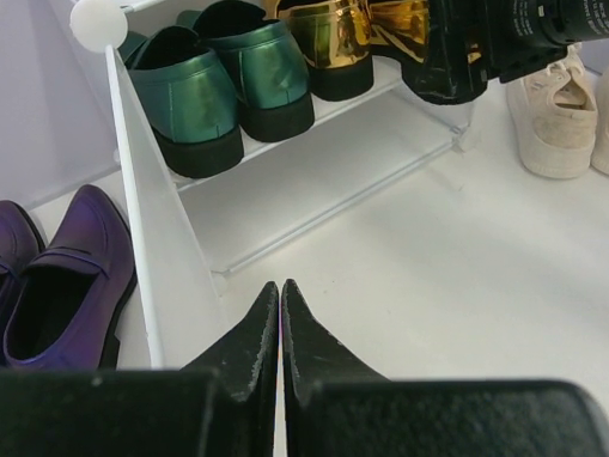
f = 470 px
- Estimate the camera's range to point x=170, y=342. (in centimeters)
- The depth is 21.9 cm.
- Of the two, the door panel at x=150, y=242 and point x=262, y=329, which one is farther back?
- The door panel at x=150, y=242 is further.
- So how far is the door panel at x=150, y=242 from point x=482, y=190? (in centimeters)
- I get 48.3 cm.
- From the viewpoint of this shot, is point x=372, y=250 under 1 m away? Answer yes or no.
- yes
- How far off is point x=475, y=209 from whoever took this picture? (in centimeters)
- Around 59.2 cm.
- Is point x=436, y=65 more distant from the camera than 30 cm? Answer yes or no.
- yes
